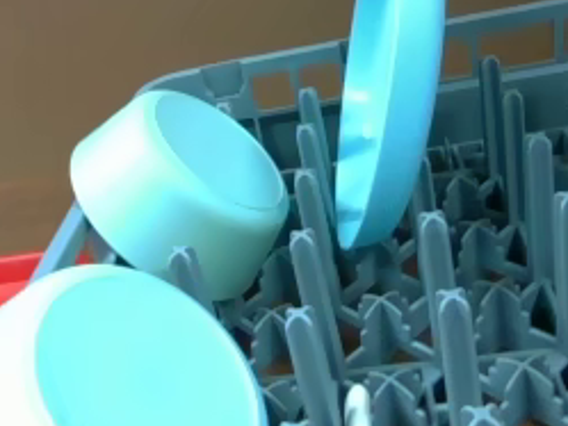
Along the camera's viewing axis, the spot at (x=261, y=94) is 19.6 inches out.
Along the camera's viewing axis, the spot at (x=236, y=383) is 10.2 inches out.
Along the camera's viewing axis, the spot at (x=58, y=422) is 7.9 inches out.
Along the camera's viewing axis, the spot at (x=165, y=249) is 13.2 inches out.
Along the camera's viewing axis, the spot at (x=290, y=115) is 19.4 inches out.
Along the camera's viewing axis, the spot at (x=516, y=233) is 16.2 inches out.
